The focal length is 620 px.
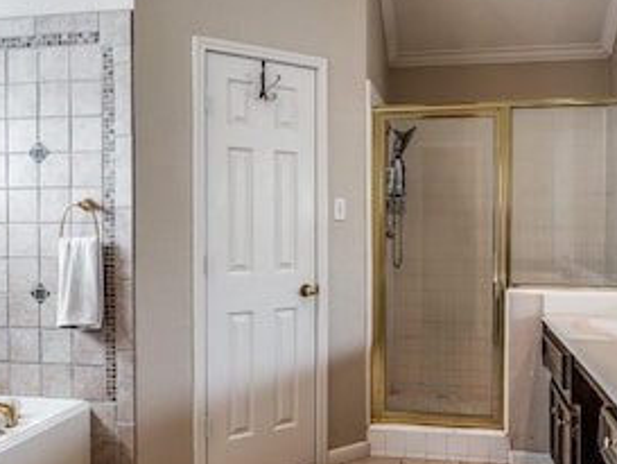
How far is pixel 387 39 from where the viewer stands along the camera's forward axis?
13.3ft

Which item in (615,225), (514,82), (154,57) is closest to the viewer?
(154,57)

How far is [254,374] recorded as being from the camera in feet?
9.44

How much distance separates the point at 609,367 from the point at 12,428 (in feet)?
6.92

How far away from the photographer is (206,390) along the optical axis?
2.76 m

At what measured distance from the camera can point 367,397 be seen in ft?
10.5

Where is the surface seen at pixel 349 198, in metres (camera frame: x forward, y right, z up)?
(3.11, 0.21, 0.17)

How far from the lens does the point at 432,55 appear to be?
170 inches

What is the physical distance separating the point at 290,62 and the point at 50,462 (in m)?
1.98

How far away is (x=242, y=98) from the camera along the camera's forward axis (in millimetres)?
2827

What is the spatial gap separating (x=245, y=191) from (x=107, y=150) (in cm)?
61

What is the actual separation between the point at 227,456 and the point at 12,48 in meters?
2.00

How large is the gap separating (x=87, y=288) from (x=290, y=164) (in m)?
1.07

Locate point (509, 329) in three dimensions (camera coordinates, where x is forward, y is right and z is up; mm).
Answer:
(3063, 1023, -495)

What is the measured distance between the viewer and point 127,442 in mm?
2598

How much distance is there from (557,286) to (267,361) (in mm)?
1530

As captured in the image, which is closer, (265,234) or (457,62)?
(265,234)

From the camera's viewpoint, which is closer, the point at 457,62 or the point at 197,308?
the point at 197,308

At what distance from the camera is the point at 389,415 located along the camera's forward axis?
10.8 feet

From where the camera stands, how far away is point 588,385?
2.20m

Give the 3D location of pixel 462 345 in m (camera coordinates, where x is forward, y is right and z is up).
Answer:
(3.32, 0.85, -0.62)

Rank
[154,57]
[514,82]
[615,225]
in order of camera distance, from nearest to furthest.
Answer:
[154,57] → [615,225] → [514,82]
